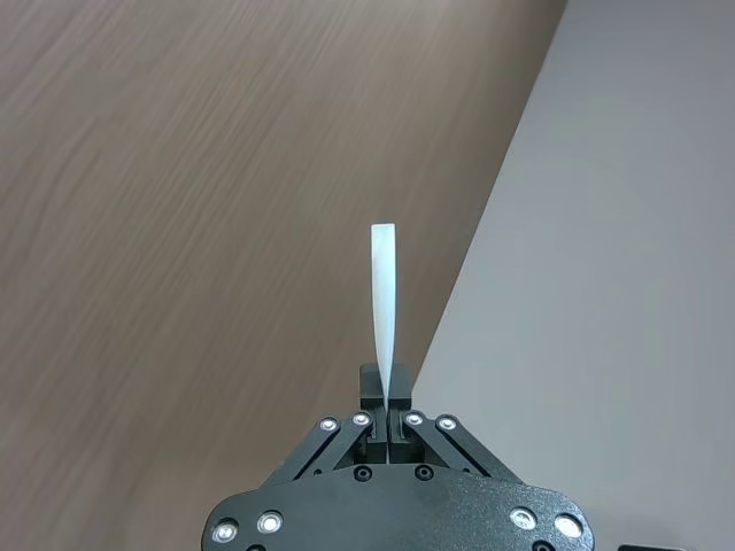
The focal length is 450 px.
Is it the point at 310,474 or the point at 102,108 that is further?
the point at 102,108

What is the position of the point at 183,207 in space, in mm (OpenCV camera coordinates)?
(-120, -46, 294)

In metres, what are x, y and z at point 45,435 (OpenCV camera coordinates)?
(-0.187, 0.092, 0.261)

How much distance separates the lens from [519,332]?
0.70 metres

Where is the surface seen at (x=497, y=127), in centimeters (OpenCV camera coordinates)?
(22.0, -25.1, 75.5)

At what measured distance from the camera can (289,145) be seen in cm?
36.1

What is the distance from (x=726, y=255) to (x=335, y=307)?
53.3 centimetres

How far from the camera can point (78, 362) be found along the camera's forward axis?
265 mm

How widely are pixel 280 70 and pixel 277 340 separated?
0.23 m

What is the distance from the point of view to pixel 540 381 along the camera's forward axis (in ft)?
2.17

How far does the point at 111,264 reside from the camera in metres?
0.27

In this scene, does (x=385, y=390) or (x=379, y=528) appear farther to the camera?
(x=385, y=390)

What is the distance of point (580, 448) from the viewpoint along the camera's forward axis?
60.7cm

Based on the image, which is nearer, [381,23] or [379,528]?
[379,528]

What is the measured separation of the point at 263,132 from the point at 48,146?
0.15 metres

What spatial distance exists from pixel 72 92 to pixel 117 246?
3.35 inches

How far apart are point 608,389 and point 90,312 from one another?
2.047ft

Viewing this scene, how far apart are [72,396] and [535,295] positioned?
0.63 meters

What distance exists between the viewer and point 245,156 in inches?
12.81

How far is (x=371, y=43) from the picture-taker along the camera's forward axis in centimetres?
40.8

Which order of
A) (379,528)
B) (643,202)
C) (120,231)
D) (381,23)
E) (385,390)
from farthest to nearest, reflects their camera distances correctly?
(643,202)
(381,23)
(120,231)
(385,390)
(379,528)

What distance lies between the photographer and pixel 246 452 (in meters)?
0.44

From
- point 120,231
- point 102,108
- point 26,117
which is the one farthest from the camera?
point 120,231
